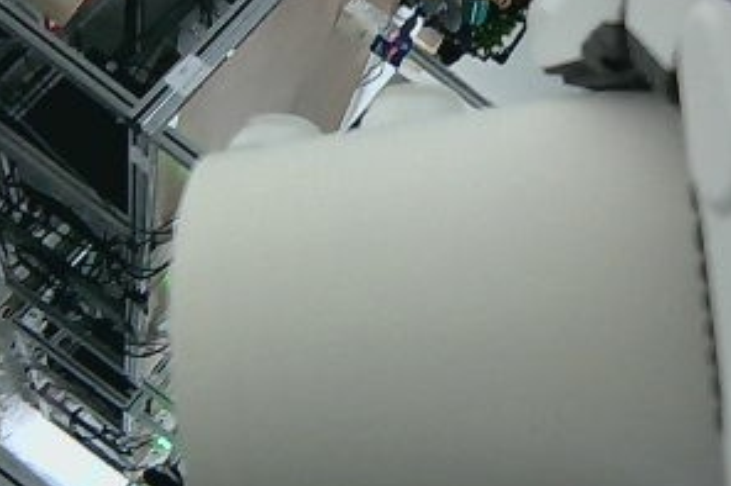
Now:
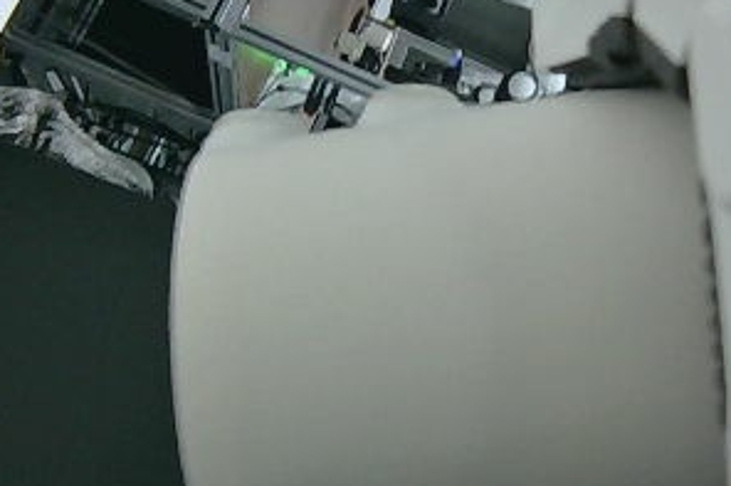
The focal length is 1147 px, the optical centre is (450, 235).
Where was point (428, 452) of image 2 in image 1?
moved
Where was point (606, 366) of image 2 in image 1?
moved
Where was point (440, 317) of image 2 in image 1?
moved
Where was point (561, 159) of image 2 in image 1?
moved
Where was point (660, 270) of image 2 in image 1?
moved
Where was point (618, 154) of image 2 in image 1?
moved
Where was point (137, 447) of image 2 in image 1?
out of view
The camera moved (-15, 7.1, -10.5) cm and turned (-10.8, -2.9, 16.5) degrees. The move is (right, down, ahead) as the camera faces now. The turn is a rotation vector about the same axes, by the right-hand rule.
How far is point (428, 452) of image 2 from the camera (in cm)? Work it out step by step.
In image 1: it moved, so can't triangulate
Depth by eye ~ 10.9 cm
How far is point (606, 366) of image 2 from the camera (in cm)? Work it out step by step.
In image 1: it moved, so can't triangulate
Depth by eye ~ 10.7 cm
